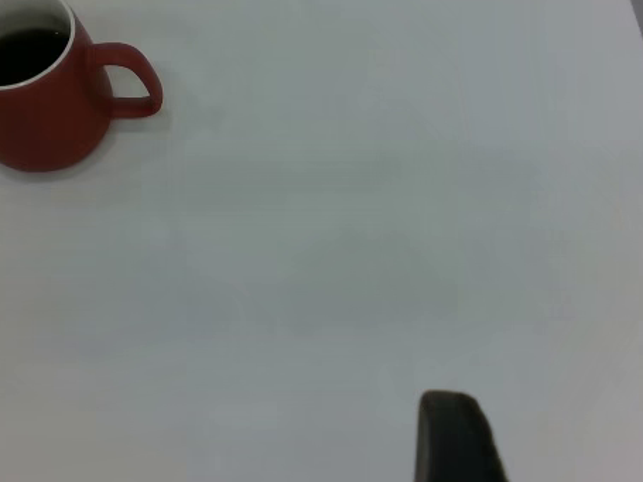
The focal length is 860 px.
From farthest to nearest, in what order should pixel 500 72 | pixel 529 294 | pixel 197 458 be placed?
pixel 500 72 → pixel 529 294 → pixel 197 458

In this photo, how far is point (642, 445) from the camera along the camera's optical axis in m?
0.483

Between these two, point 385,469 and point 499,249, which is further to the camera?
point 499,249

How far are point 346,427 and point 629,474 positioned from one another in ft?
0.494

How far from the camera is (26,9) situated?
536 mm

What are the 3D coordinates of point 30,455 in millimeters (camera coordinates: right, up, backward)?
(-158, -117, -464)

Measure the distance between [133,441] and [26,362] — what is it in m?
0.080

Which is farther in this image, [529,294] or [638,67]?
[638,67]

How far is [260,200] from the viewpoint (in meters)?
0.546

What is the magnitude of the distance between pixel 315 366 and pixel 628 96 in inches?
11.34

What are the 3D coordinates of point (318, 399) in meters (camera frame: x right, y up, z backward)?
(-0.002, -0.089, -0.486)

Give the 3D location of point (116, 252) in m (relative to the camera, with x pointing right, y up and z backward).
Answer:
(-0.126, -0.007, -0.524)

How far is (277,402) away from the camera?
0.484 metres

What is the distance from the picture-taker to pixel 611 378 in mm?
501

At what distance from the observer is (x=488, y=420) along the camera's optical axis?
486mm

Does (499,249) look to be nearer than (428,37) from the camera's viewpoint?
Yes

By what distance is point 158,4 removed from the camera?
620mm

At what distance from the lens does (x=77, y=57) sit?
0.508 metres

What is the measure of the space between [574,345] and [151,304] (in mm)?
247

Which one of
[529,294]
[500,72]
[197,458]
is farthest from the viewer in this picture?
[500,72]

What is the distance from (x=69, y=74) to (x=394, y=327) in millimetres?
243

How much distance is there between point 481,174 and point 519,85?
80 millimetres

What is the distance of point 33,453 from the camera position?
46.5 centimetres
